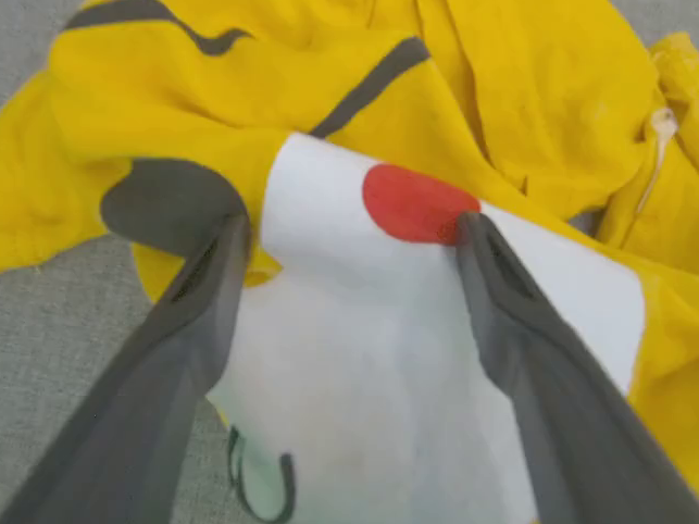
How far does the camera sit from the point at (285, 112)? 14.6 cm
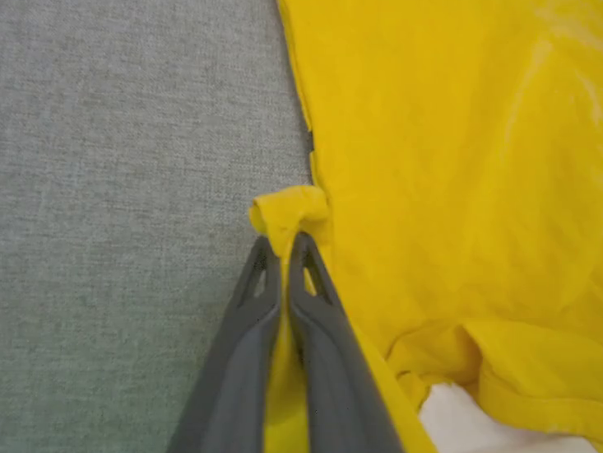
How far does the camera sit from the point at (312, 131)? 14.4 cm
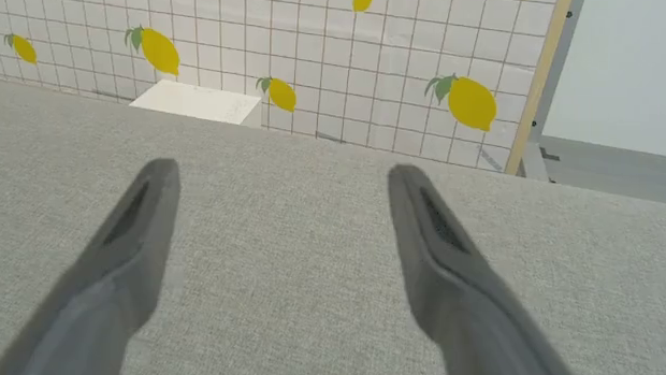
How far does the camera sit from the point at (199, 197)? 36.0 cm
